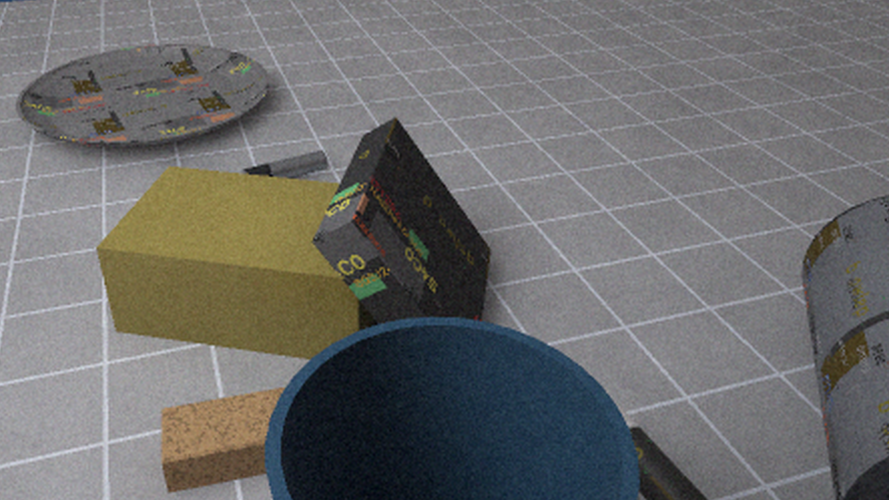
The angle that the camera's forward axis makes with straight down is 55 deg.
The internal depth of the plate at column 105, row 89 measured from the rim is 0.010 meters.
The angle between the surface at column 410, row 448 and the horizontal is 82 deg.
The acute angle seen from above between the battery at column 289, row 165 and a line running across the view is 33 deg.
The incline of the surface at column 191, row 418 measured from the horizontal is 0 deg.
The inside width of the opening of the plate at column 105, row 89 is 0.145 meters.
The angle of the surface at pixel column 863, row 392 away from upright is 26 deg.
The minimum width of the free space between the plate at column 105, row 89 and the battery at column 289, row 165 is 0.046 meters.
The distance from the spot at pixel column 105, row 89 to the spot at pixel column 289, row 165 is 0.171 meters.
